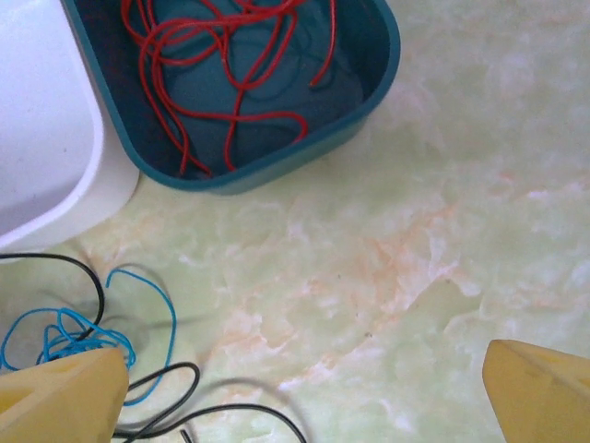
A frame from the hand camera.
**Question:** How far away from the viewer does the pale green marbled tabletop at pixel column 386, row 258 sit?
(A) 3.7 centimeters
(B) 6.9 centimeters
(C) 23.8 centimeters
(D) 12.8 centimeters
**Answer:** (C) 23.8 centimeters

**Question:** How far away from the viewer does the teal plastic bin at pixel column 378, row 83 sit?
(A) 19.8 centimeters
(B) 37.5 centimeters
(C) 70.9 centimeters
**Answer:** (A) 19.8 centimeters

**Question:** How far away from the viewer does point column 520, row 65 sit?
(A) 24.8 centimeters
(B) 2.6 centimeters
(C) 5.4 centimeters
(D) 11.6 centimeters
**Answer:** (A) 24.8 centimeters

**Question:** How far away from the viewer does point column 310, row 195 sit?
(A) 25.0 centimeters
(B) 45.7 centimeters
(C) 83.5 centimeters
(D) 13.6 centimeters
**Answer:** (A) 25.0 centimeters

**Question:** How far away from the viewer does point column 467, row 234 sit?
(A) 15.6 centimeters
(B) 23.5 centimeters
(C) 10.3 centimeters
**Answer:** (B) 23.5 centimeters

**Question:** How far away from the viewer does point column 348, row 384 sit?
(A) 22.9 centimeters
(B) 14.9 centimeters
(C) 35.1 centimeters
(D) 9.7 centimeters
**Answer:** (A) 22.9 centimeters

